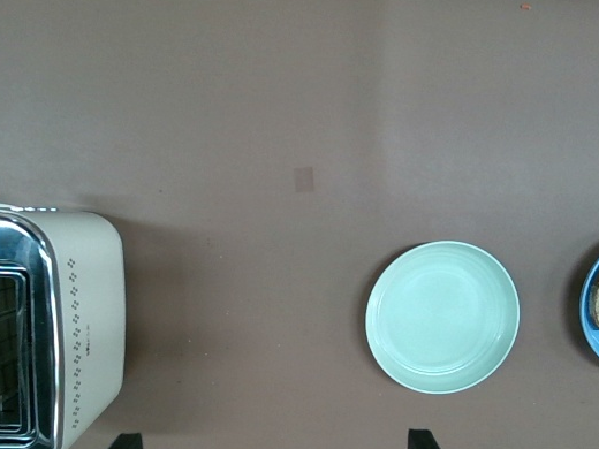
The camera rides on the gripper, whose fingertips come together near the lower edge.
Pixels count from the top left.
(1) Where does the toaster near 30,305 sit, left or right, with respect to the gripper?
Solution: left
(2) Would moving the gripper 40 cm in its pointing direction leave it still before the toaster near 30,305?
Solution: no
